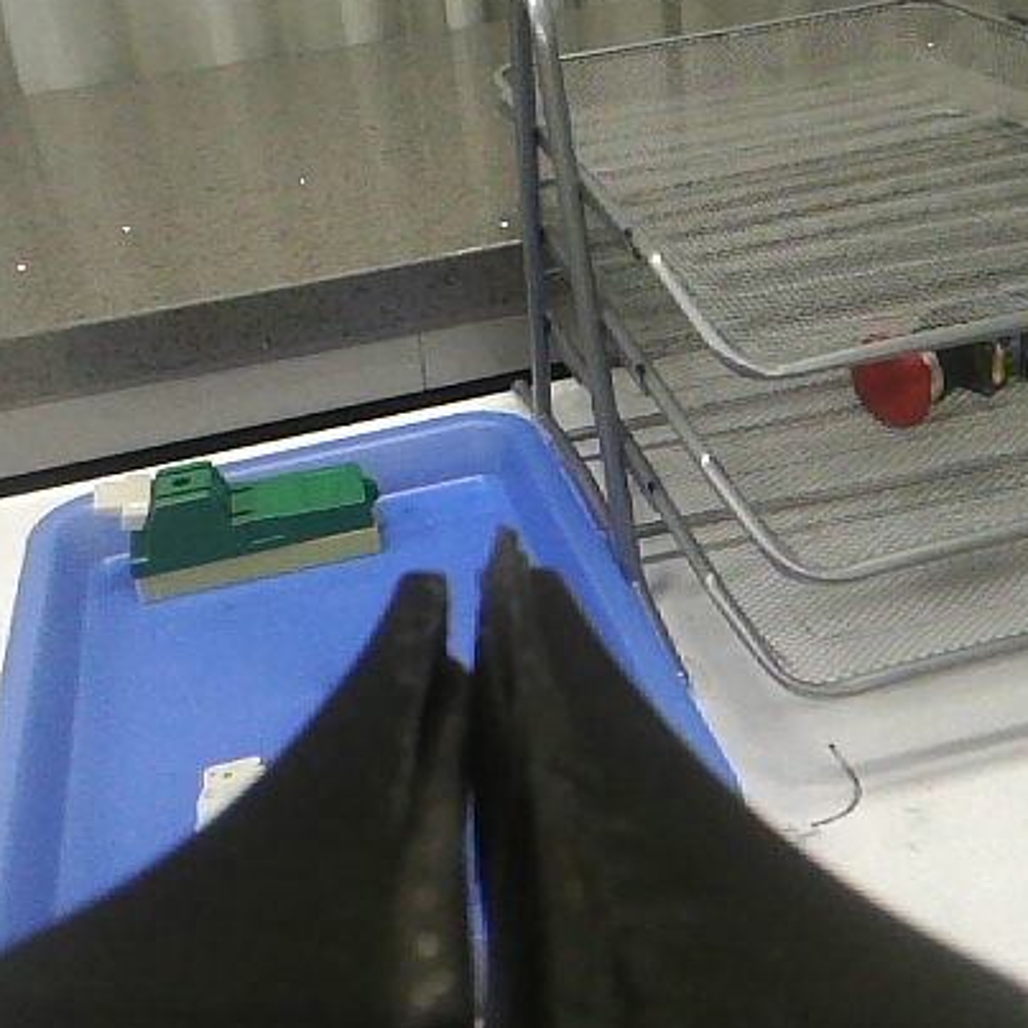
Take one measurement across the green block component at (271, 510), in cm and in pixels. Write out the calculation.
Real span: about 11.7 cm
Opposite edges: (133, 537), (376, 490)
Span in pixels = sqrt((376 - 133)^2 + (537 - 490)^2) = 248 px
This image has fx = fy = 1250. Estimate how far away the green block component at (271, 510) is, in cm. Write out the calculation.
Distance = focal length * real span / span in pixels = 1250 * 11.7 / 248 = 59.0 cm
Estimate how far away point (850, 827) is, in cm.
43.9
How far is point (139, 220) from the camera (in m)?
0.829
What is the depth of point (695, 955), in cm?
6.2
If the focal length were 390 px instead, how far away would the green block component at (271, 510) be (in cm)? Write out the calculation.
Distance = focal length * real span / span in pixels = 390 * 11.7 / 248 = 18.4 cm
